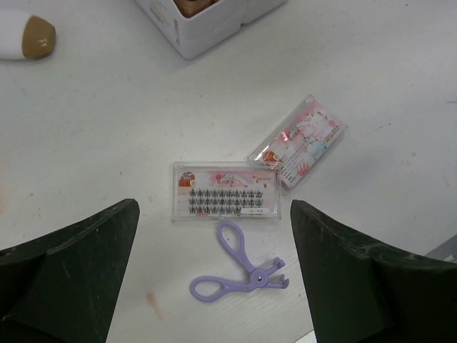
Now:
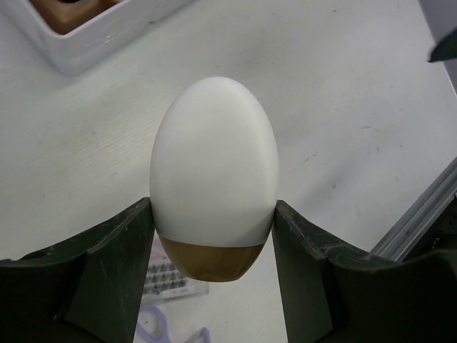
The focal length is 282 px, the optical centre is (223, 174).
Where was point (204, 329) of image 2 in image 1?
[277, 258]
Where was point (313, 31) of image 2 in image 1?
[384, 22]
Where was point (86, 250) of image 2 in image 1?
on the gripper
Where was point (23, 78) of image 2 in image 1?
[161, 61]
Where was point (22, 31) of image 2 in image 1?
[164, 34]
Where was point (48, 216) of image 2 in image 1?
[167, 146]
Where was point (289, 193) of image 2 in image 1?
[363, 155]
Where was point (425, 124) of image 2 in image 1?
out of view
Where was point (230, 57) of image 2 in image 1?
[305, 45]
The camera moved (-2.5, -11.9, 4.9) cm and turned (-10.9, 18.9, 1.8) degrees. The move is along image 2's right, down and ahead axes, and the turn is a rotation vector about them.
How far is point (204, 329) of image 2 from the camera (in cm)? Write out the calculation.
Match in image 1: (277, 258)
Lens distortion: small
With the camera's turn undone = (277, 258) rotated by (10.9, -18.9, -1.8) degrees = (184, 201)
Disparity in y = 201 − 329 = -128 px
Pixels from centre = 201 − 174 = 27 px
Depth = (focal length × move down − pixels from centre × move ahead) / disparity = (282 × (-11.9) − 27 × 4.9) / (-128) = (-3355.8 − 132.3) / (-128) = -3488.1 / (-128) = 27.3 cm
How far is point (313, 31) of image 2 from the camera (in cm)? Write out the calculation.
Match in image 1: (384, 22)
Lens distortion: small
With the camera's turn undone = (384, 22) rotated by (10.9, -18.9, -1.8) degrees = (283, -34)
Disparity in y = -34 − 31 = -65 px
Pixels from centre = -34 − 174 = -208 px
Depth = (focal length × move down − pixels from centre × move ahead) / disparity = (282 × (-11.9) − (-208) × 4.9) / (-65) = (-3355.8 − (-1019.2)) / (-65) = -2336.6 / (-65) = 35.9 cm
